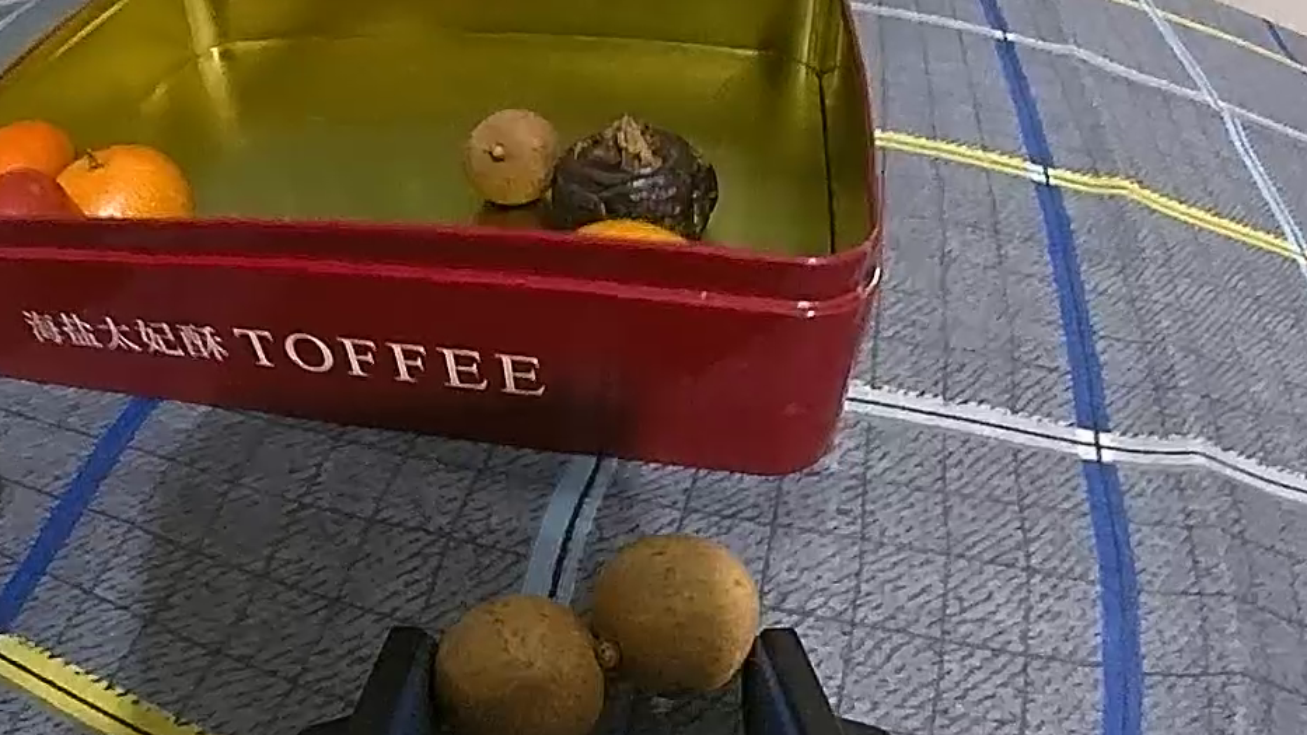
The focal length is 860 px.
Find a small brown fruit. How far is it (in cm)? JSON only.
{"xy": [513, 149], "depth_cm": 20.0}
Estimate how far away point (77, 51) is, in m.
0.23
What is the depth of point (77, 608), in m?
0.15
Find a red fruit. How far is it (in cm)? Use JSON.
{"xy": [23, 192], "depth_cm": 16.0}
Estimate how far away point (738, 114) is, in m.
0.25
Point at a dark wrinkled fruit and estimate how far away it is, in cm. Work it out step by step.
Location: (622, 174)
Opposite edges: (555, 168), (716, 182)
Size in pixels = √((716 - 555)² + (182 - 168)²) = 162 px
Real size ≈ 3.7 cm
Distance from the camera = focal length · real size / size in pixels = 860 · 3.7 / 162 = 19.6 cm
